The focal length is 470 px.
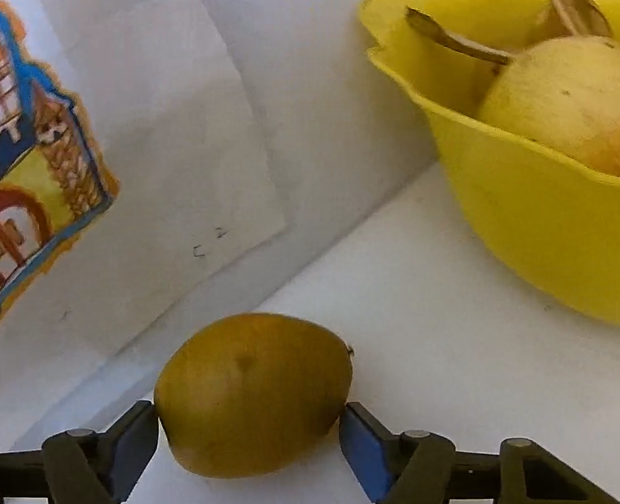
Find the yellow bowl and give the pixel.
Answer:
[576,234]

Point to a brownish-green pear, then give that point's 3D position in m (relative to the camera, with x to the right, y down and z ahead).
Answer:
[253,394], at (-0.014, 0.036, 0.113)

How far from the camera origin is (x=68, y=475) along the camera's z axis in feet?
0.219

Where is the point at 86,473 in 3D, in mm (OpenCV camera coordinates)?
(-39, 38, 68)

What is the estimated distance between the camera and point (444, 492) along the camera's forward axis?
70mm

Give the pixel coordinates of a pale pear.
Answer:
(582,109)

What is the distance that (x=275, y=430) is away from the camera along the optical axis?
114mm

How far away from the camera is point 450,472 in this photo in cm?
7.6

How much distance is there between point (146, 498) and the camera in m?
0.131

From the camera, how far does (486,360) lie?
14.0 cm

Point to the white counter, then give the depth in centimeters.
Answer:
(463,372), 13.8 centimeters

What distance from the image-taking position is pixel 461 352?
0.471 ft

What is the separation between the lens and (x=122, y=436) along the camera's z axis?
9.3 centimetres
